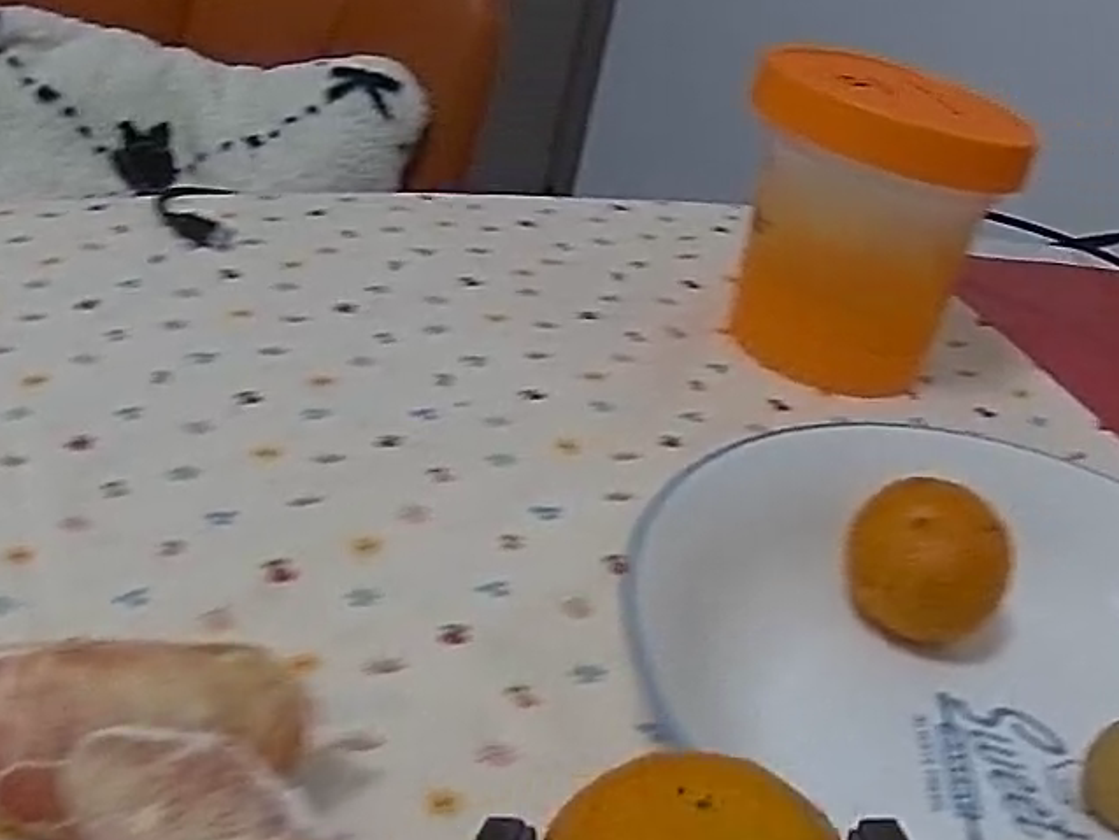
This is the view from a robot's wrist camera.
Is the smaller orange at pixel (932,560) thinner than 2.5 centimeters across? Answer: No.
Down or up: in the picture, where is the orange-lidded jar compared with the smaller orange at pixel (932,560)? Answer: Up.
